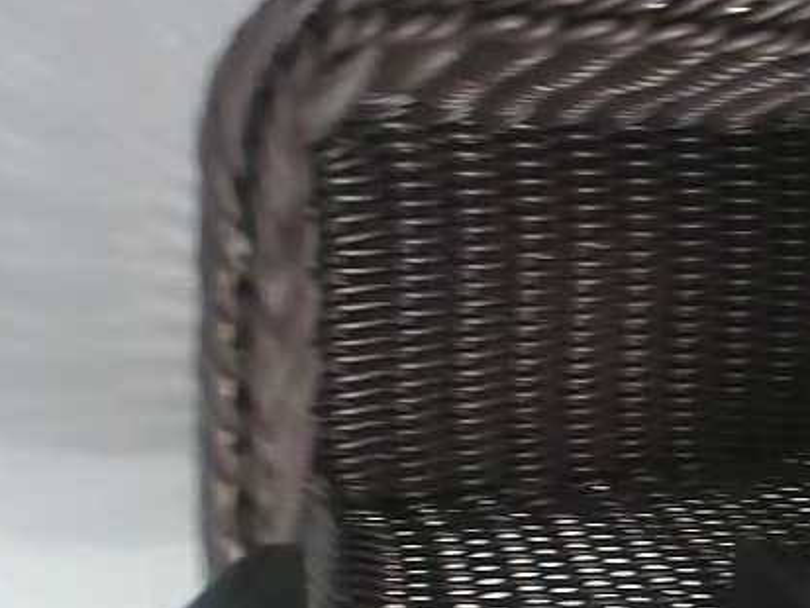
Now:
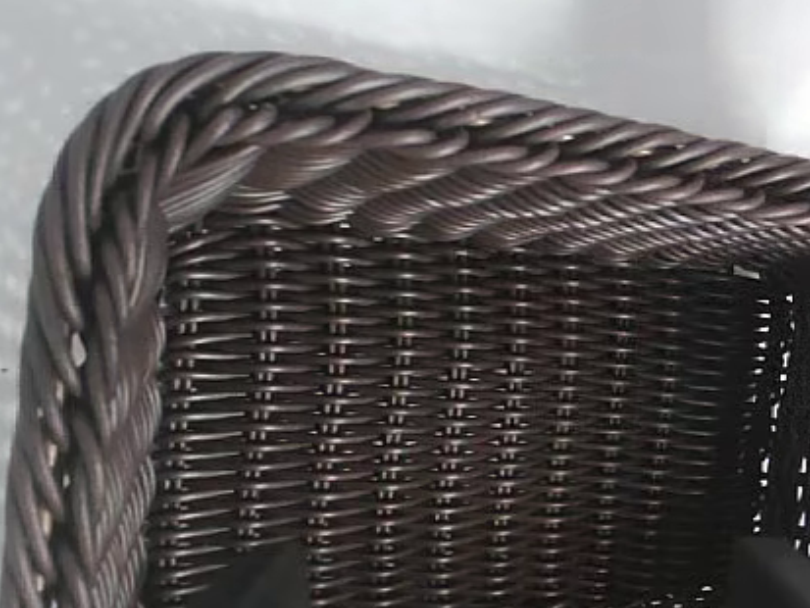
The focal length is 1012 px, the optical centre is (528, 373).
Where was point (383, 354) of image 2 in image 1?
[509, 239]
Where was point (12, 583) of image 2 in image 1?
[211, 445]
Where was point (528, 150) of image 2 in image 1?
[622, 21]
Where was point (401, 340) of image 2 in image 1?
[524, 225]
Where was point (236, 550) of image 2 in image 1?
[394, 423]
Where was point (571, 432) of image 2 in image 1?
[696, 301]
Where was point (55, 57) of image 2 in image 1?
out of view
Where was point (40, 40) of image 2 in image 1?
out of view
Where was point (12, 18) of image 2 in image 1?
out of view
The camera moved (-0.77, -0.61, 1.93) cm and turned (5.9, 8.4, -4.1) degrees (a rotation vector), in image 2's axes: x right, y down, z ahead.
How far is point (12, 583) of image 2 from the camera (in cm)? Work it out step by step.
In image 1: (211, 445)
Lens distortion: small
With the camera's turn undone = (211, 445) rotated by (-5.9, -8.4, 4.1) degrees = (25, 528)
Parallax in y = 528 − 583 = -55 px
Pixels from centre = 528 − 373 = 155 px
Depth = (focal length × move down − pixels from centre × move ahead) / parallax = (1012 × (-0.61) − 155 × 1.93) / (-55) = (-617.32 − 299.15) / (-55) = -916.47 / (-55) = 16.7 cm
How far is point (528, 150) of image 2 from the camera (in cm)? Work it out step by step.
In image 1: (622, 21)
Lens distortion: small
With the camera's turn undone = (622, 21) rotated by (-5.9, -8.4, 4.1) degrees = (493, 138)
Parallax in x = 493 − 528 = -35 px
Pixels from centre = 493 − 528 = -35 px
Depth = (focal length × move right − pixels from centre × move ahead) / parallax = (1012 × (-0.77) − (-35) × 1.93) / (-35) = (-779.24 − (-67.55)) / (-35) = -711.69 / (-35) = 20.3 cm
